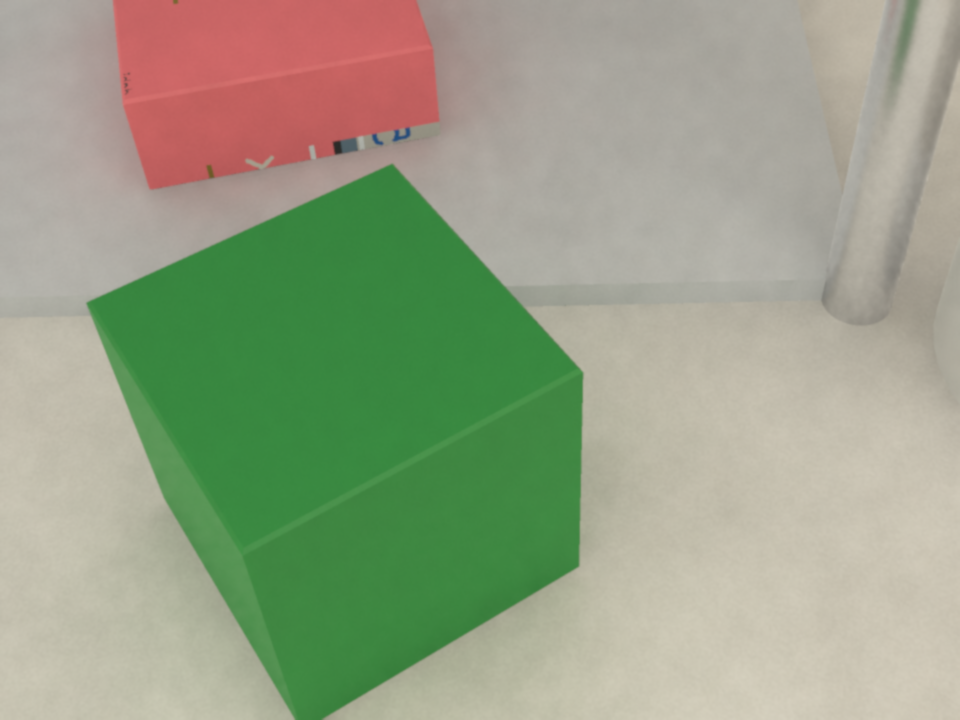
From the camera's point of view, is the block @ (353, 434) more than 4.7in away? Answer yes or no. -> yes
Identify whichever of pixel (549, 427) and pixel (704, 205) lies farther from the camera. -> pixel (704, 205)
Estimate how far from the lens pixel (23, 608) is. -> ~10.7in
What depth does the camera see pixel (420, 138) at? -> ~13.6in
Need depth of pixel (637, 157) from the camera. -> ~13.3in
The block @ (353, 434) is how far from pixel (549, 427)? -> ~1.4in
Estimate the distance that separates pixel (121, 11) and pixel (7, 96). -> ~1.9in
